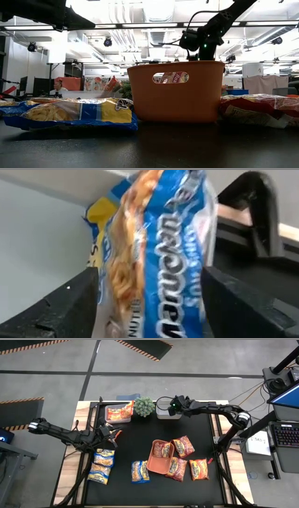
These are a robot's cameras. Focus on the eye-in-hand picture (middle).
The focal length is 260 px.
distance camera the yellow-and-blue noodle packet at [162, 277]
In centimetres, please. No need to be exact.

10 centimetres

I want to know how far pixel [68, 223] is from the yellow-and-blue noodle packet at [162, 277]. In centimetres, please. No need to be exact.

12 centimetres

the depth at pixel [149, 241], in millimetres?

100 millimetres

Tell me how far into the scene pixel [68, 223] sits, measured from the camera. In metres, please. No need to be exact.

0.19 metres

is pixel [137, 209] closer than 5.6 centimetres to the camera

no

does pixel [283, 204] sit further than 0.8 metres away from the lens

yes

